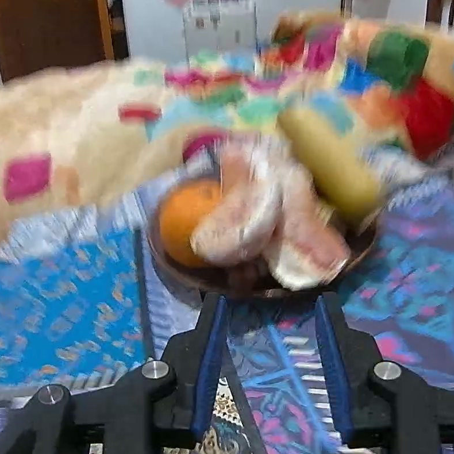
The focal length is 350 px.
[request] If the image were flipped top to bottom before planning, on which side, left or right, would the long yellow fruit located at <330, 160> appear?
A) left
B) right
[reply] B) right
[request] After the wrist spins the camera 180 degrees about its viewing axis, where does the long yellow fruit located at <330, 160> appear, left or right?
A) right
B) left
[reply] B) left
